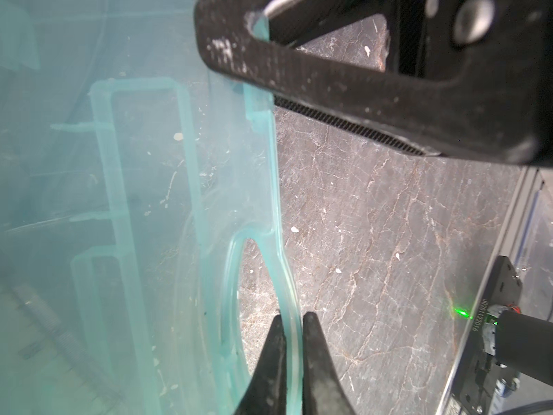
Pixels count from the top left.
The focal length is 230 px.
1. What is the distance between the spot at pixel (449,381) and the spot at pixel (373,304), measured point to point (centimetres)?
15.7 cm.
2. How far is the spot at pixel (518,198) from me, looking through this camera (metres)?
0.356 m.
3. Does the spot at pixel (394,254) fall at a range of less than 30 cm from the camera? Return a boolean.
True
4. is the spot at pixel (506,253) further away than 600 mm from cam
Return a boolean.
False
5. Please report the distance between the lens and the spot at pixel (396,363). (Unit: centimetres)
23.0 cm.
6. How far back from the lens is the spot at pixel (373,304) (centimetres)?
22.1 cm.
